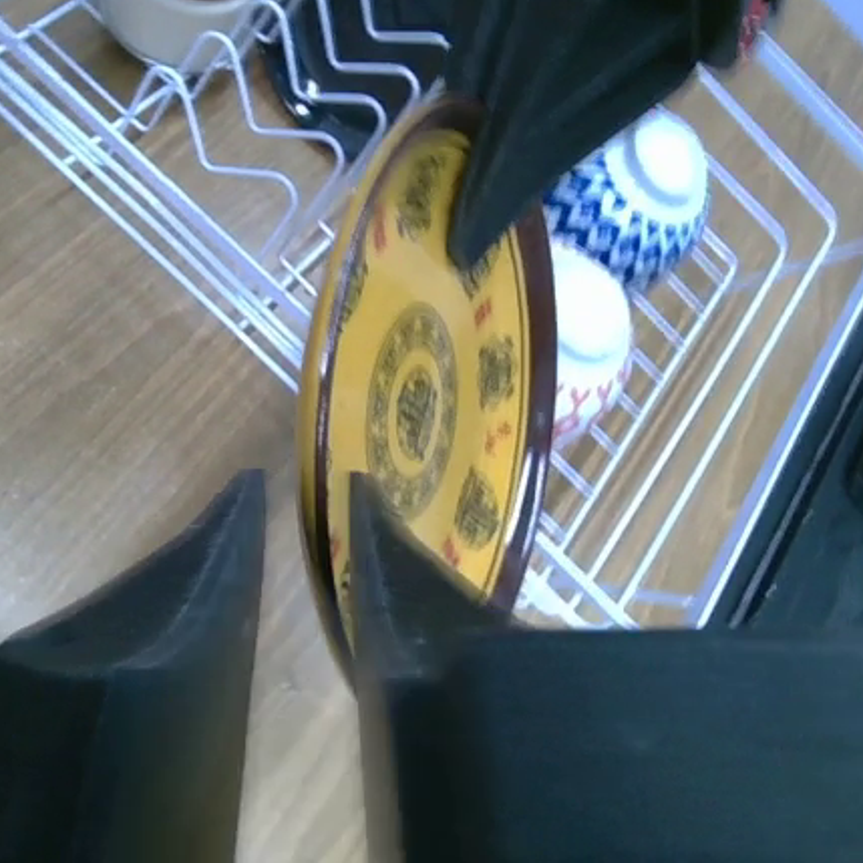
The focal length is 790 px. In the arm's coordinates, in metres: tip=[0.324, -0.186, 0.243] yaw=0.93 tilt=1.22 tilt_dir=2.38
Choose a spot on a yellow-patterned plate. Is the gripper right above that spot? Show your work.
Yellow-patterned plate: pixel (429, 365)
Where the gripper would land: (305, 489)
Error right in the image ≈ 0.048 m
Error up in the image ≈ 0.047 m
Image right, in the arm's axes = (cos(yaw), sin(yaw)) = (cos(0.93), sin(0.93)) = (0.598, 0.802)
Image up, in the arm's axes = (-sin(yaw), cos(yaw)) = (-0.802, 0.598)
Move = error right · image right + error up · image up = 0.048 · (0.598, 0.802) + 0.047 · (-0.802, 0.598) = (-0.009, 0.067) m
New position = tip + move = (0.324, -0.186) + (-0.009, 0.067) = (0.315, -0.119) m
Length of the move = √((-0.009)² + 0.067²) = 0.068 m
Lined up (within 0.02 m)? 0.068 ≥ 0.02, so no
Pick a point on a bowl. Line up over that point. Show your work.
Bowl: pixel (630, 204)
Where the gripper would land: (305, 489)
Error right in the image ≈ 0.216 m
Error up in the image ≈ 0.194 m
Image right, in the arm's axes = (cos(yaw), sin(yaw)) = (cos(0.93), sin(0.93)) = (0.598, 0.802)
Image up, in the arm's axes = (-sin(yaw), cos(yaw)) = (-0.802, 0.598)
Move = error right · image right + error up · image up = 0.216 · (0.598, 0.802) + 0.194 · (-0.802, 0.598) = (-0.026, 0.289) m
New position = tip + move = (0.324, -0.186) + (-0.026, 0.289) = (0.298, 0.103) m
Length of the move = √((-0.026)² + 0.289²) = 0.290 m
Lined up to begin with (within 0.02 m)? 0.290 ≥ 0.02, so no
